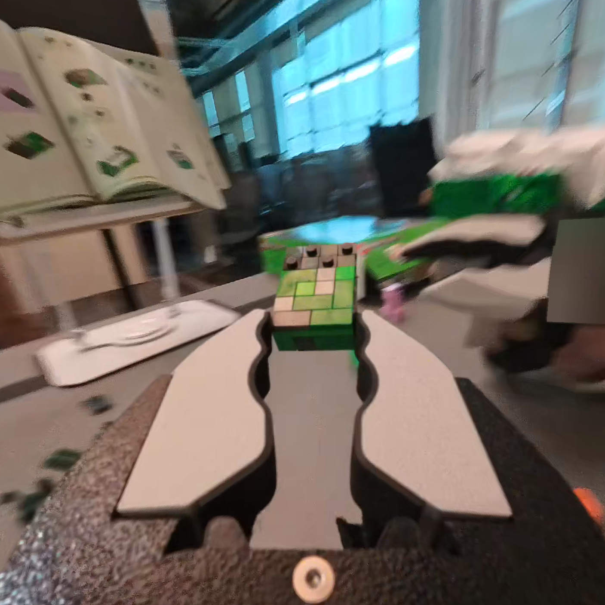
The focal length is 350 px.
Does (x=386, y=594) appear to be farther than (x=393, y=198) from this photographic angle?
No

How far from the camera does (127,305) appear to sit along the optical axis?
1.547 m

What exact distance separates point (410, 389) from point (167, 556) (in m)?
0.063

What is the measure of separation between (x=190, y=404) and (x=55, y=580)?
0.039m

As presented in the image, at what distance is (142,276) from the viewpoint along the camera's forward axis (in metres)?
3.766

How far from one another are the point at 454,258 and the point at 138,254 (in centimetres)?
392.7

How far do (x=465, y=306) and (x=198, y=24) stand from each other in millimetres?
6184

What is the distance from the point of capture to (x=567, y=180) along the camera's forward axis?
526mm

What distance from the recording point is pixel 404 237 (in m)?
0.542

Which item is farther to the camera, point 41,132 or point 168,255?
point 168,255

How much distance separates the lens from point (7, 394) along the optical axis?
0.370 m

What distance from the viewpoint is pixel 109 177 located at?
1.264ft

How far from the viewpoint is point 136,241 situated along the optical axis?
3.665 metres

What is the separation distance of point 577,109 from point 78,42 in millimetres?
4420

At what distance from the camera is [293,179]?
3.974 metres

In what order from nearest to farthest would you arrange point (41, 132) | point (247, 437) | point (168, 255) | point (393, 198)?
point (247, 437), point (41, 132), point (168, 255), point (393, 198)

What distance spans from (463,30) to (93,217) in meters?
4.722

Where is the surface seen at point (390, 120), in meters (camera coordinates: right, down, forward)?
(1.160, -2.317, 4.766)

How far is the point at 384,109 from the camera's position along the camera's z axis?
479.6 cm

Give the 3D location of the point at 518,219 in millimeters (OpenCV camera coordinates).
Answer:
(145, -53, 235)

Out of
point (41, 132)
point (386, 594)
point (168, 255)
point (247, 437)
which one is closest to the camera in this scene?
point (386, 594)

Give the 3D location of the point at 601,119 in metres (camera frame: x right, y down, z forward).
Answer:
(2.755, -1.648, 3.323)
